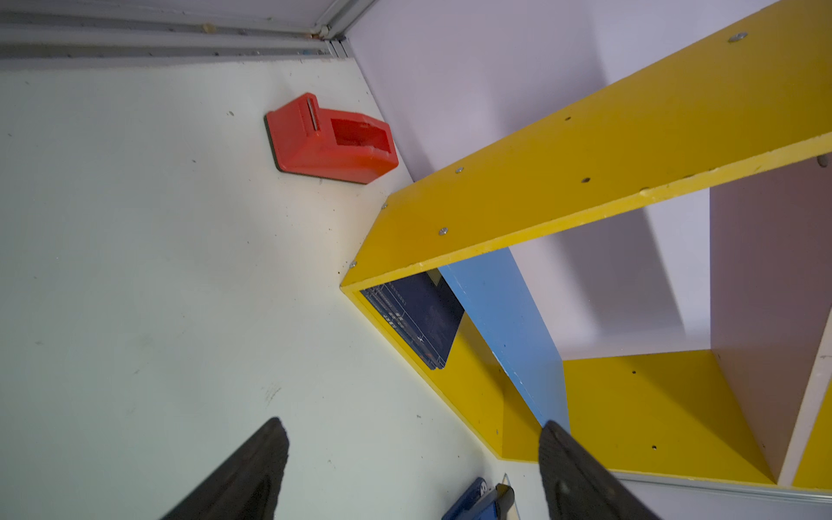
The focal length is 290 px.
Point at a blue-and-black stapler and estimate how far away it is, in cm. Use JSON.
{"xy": [477, 499], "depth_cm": 49.4}
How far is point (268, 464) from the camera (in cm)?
8.2
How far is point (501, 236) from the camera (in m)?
0.246
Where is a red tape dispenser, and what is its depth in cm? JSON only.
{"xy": [331, 140], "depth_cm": 32.2}
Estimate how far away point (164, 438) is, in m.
0.203
